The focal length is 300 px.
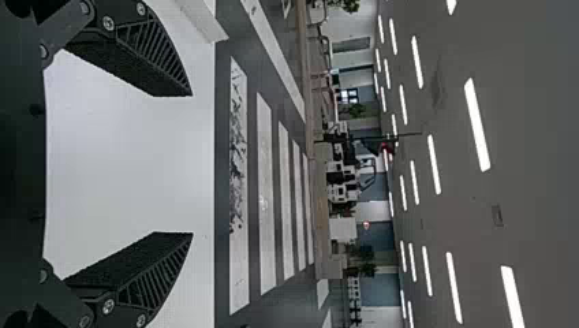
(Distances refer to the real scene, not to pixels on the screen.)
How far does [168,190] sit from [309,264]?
555.7 cm

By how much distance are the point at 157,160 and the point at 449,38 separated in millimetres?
5458

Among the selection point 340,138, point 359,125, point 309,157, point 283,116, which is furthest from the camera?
point 359,125

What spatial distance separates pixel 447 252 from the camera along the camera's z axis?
230.72 inches

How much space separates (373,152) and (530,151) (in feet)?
12.802

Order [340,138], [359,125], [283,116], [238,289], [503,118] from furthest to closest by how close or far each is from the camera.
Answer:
[359,125], [340,138], [283,116], [503,118], [238,289]

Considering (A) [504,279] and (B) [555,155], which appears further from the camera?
(A) [504,279]

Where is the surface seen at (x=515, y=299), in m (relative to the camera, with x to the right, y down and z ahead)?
(2.516, 1.562, 3.343)

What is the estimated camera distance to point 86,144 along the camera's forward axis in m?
0.349

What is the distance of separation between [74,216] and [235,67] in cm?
279.1

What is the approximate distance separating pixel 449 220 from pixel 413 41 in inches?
165.05

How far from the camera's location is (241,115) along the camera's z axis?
2921 mm

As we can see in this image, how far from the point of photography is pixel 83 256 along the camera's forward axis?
328 mm

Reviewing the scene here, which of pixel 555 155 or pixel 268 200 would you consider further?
pixel 268 200

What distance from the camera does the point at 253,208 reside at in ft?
9.897

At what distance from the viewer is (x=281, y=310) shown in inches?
142.96

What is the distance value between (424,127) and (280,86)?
152.03 inches

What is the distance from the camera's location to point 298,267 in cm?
470.0

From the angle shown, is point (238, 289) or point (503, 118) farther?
point (503, 118)

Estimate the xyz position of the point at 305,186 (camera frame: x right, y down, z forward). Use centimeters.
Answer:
(22.5, 48.5, 606.3)

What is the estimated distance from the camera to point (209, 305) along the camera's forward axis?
57.6 centimetres

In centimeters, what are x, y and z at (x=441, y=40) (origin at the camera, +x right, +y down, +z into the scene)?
(258.6, -214.7, 516.2)

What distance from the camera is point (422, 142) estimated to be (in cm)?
707.6
